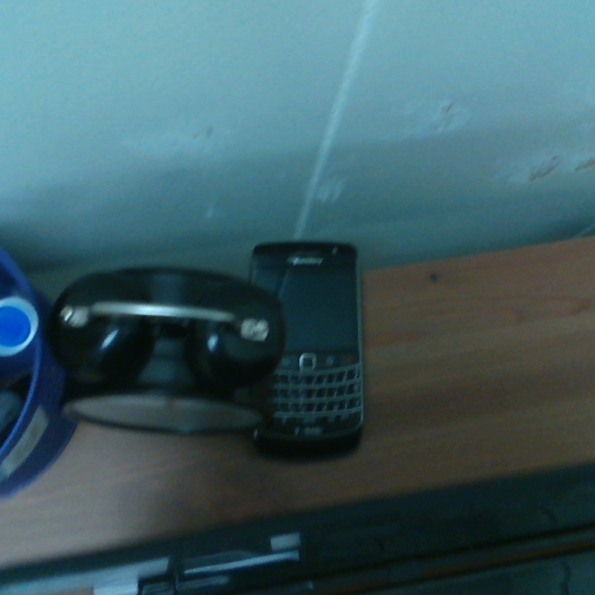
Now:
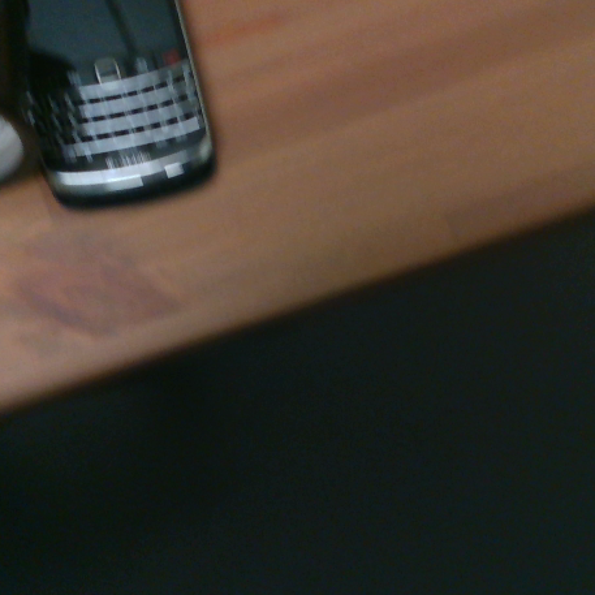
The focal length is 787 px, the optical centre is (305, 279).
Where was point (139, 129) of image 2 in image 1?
[320, 407]
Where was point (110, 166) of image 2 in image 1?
[296, 430]
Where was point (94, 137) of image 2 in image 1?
[289, 414]
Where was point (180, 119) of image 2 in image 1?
[346, 405]
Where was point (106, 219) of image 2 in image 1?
[281, 464]
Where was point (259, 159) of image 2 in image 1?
[390, 441]
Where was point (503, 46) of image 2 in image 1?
[565, 391]
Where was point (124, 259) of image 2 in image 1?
[288, 495]
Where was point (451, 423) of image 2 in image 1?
out of view
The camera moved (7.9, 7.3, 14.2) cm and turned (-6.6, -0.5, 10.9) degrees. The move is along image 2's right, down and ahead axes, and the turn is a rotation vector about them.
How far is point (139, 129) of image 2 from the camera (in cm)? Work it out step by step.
Match in image 1: (320, 407)
Lens distortion: small
With the camera's turn undone = (320, 407) rotated by (6.6, 0.5, -10.9) degrees = (342, 310)
Shift in x = 342 − 139 = 203 px
Pixels from centre = 342 − 305 = 37 px
Depth = (focal length × move right − pixels from centre × move ahead) ÷ shift = (787 × 7.9 − 37 × 14.2) ÷ 203 = (6217.3 − 525.4) ÷ 203 = 5691.9 ÷ 203 = 28.0 cm
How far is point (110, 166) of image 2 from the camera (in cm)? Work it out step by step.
Match in image 1: (296, 430)
Lens distortion: small
With the camera's turn undone = (296, 430) rotated by (6.6, 0.5, -10.9) degrees = (323, 337)
Shift in x = 323 − 110 = 213 px
Pixels from centre = 323 − 305 = 18 px
Depth = (focal length × move right − pixels from centre × move ahead) ÷ shift = (787 × 7.9 − 18 × 14.2) ÷ 213 = (6217.3 − 255.6) ÷ 213 = 5961.7 ÷ 213 = 28.0 cm
